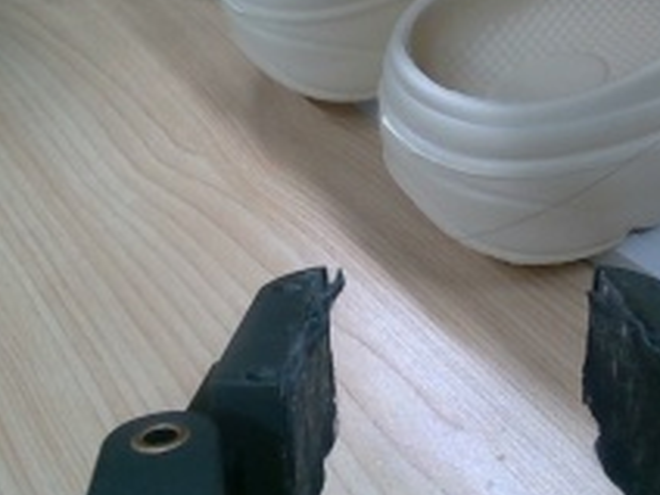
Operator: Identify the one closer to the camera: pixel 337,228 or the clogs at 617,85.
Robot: clogs at 617,85
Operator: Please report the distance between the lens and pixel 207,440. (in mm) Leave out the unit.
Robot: 70
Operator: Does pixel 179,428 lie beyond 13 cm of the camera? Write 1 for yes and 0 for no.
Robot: 0
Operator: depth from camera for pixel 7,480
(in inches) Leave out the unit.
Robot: 8.0
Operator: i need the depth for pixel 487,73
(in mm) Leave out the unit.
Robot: 207
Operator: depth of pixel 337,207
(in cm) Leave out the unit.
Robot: 24.5
